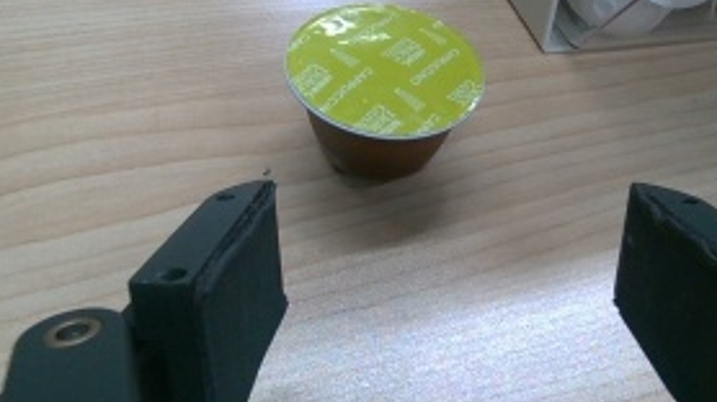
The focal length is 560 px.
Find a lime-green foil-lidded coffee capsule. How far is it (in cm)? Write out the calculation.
Pixel: (383, 68)
Edge pixels: (351, 7), (429, 158)
Apparent size = √((429 - 351)² + (158 - 7)²) = 170 px
Actual size ≈ 4.8 cm
Depth = focal length · actual size / apparent size = 560 · 4.8 / 170 = 15.8 cm
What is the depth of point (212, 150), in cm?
17.0
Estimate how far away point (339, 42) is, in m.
0.148
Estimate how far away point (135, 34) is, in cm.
19.5
